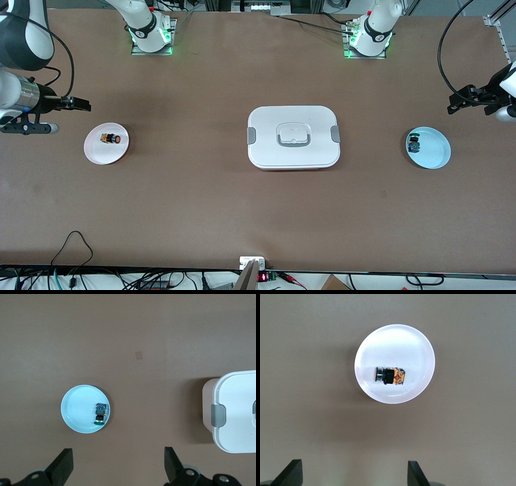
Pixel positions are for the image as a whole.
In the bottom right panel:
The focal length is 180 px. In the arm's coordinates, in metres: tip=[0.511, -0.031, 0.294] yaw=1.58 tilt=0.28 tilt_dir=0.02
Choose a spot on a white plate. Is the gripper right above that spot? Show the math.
White plate: at (394, 364)
Going straight down, the gripper lands at: (362, 377)
Error right in the picture ≈ 0.078 m
Error up in the picture ≈ 0.031 m
Picture right, in the arm's axes = (cos(yaw), sin(yaw)) = (cos(1.58), sin(1.58)) = (-0.009, 1.000)
Picture up, in the arm's axes = (-sin(yaw), cos(yaw)) = (-1.000, -0.009)
Move = error right × picture right + error up × picture up = 0.078 × (-0.009, 1.000) + 0.031 × (-1.000, -0.009) = (-0.032, 0.078) m
Goal = tip + move = (0.511, -0.031) + (-0.032, 0.078) = (0.479, 0.047) m
Distance to move = √((-0.032)² + 0.078²) = 0.084 m
Lined up (within 0.02 m)? 0.084 ≥ 0.02, so no
